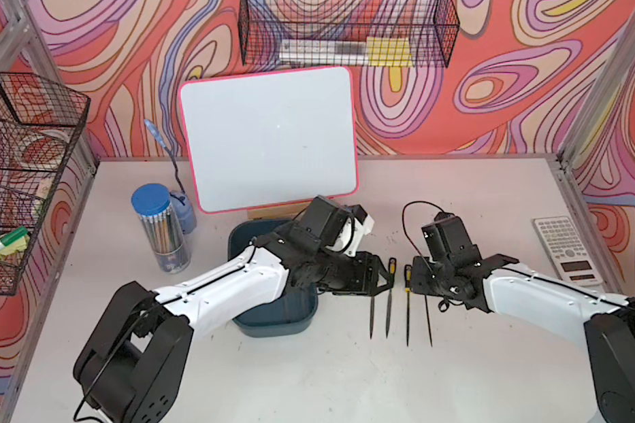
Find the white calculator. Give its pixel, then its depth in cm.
(559, 236), 106.4 cm
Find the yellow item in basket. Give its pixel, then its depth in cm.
(377, 47), 92.3 cm
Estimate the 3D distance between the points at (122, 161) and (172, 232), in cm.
40.6
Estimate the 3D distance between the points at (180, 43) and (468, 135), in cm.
69.8
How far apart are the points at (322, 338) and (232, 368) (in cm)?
17.4
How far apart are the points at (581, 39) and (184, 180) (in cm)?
87.0
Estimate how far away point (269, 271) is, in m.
0.61
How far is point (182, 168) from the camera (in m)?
1.02
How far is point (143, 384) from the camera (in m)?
0.47
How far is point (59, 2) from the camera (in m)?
0.95
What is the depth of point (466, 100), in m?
1.15
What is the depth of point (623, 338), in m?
0.48
